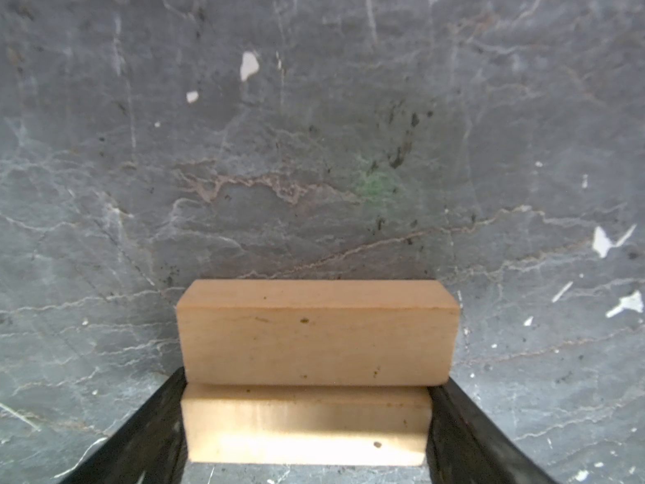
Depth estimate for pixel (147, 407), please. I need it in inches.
3.0 inches.

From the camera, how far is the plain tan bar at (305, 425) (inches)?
3.3 inches.

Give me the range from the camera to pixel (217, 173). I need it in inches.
3.0 inches.

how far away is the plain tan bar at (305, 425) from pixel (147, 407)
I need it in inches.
1.7 inches.

